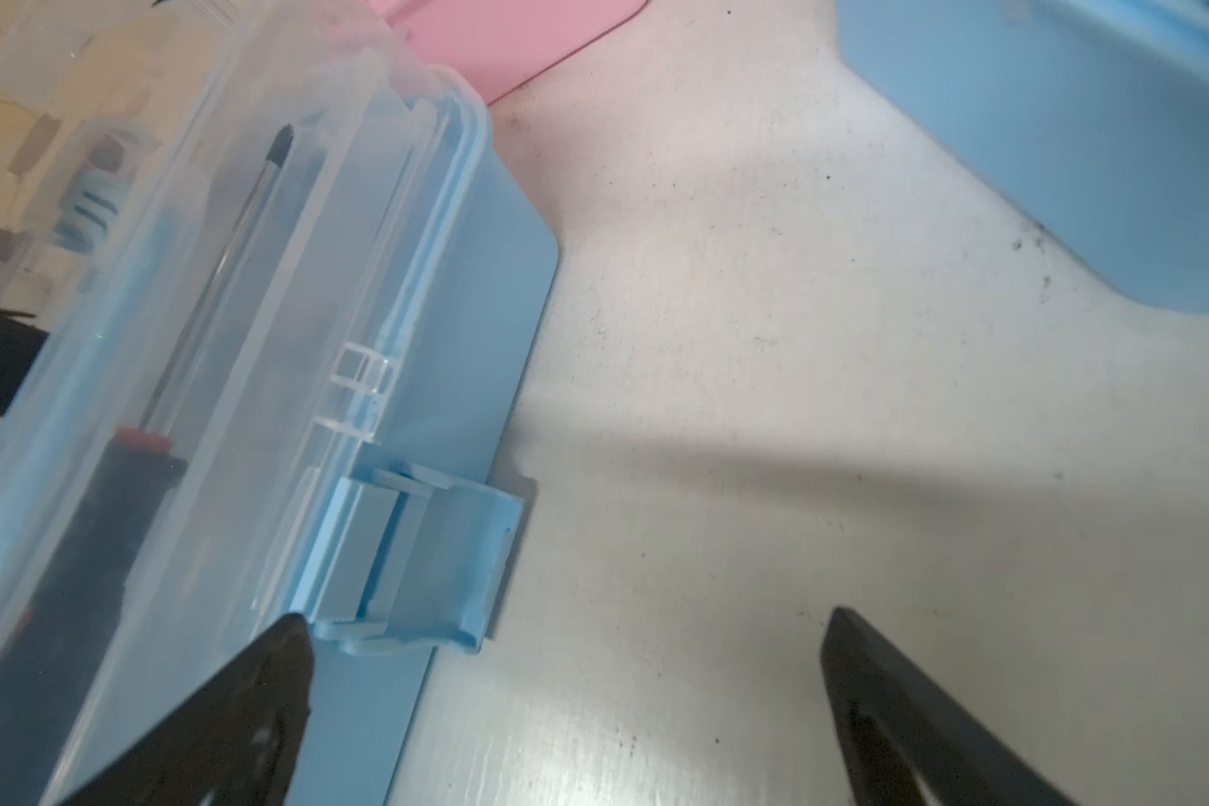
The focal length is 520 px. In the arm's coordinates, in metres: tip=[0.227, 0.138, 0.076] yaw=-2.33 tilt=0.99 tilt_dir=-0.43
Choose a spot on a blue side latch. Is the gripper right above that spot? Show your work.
Blue side latch: at (412, 549)
Where the gripper would land: (653, 641)
Offset right in the picture: about -0.058 m
Offset up in the picture: about 0.021 m
Picture right, in the arm's axes = (cos(yaw), sin(yaw)) = (cos(-2.33), sin(-2.33)) = (-0.688, -0.725)
Picture up, in the arm's axes = (-sin(yaw), cos(yaw)) = (0.725, -0.688)
Move = offset right * picture right + offset up * picture up = -0.058 * (-0.688, -0.725) + 0.021 * (0.725, -0.688) = (0.055, 0.028) m
Goal = tip + move = (0.227, 0.138) + (0.055, 0.028) = (0.282, 0.166) m
Distance to move = sqrt(0.055^2 + 0.028^2) = 0.062 m
Lined up (within 0.02 m)? 0.062 >= 0.02, so no
